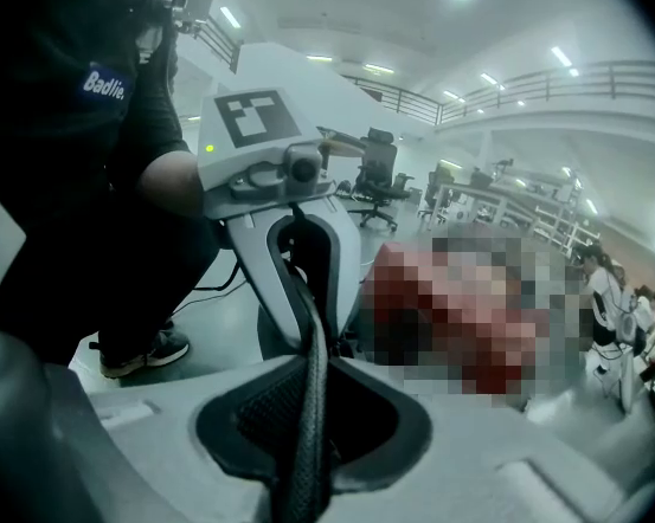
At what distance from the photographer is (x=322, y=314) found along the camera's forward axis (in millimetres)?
115

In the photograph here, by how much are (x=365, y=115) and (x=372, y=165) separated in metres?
2.167

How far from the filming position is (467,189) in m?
1.574

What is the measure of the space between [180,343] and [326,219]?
62.4 cm

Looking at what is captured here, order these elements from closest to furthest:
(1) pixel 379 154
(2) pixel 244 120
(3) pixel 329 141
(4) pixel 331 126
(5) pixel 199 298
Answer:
(2) pixel 244 120
(5) pixel 199 298
(3) pixel 329 141
(1) pixel 379 154
(4) pixel 331 126

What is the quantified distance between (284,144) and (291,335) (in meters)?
0.132

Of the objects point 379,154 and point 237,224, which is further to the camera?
point 379,154

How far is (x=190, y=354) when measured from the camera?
1.400 ft

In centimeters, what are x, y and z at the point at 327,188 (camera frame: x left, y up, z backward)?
(0.0, 6.4, -15.0)

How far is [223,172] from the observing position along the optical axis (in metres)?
0.108

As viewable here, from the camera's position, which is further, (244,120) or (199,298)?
(199,298)

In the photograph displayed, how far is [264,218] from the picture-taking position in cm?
12.7

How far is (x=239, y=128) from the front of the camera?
0.105 m

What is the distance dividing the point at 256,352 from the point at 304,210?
49.8cm

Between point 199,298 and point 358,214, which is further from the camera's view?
point 358,214

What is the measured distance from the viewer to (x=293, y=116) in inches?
4.86

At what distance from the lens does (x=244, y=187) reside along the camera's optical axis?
11.6 cm

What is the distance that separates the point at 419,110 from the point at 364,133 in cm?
259.1

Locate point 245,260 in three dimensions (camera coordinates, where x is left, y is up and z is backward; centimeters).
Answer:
(5.4, 0.0, -11.1)

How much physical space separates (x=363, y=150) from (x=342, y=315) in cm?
153.9

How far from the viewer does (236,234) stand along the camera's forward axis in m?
0.116

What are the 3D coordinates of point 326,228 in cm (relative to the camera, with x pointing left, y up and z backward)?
(0.1, 2.6, -13.9)

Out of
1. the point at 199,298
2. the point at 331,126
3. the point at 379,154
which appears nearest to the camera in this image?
the point at 199,298
